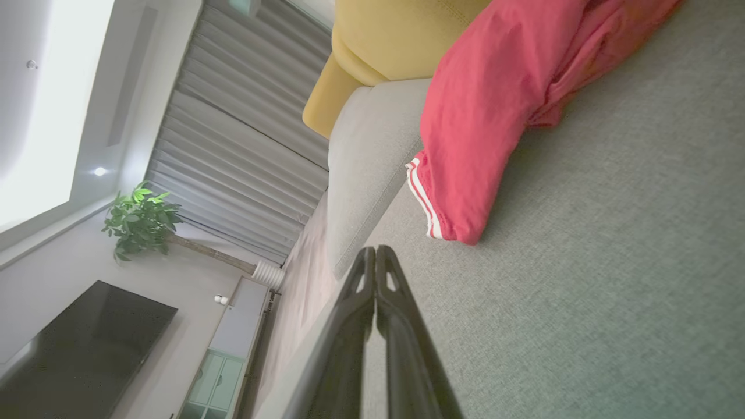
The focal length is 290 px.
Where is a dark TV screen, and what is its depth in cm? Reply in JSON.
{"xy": [75, 343], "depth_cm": 205.9}
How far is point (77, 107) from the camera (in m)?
2.541
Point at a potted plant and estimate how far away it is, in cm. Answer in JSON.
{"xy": [140, 219], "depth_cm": 304.7}
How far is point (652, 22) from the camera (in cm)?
16.3
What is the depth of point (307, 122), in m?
2.887
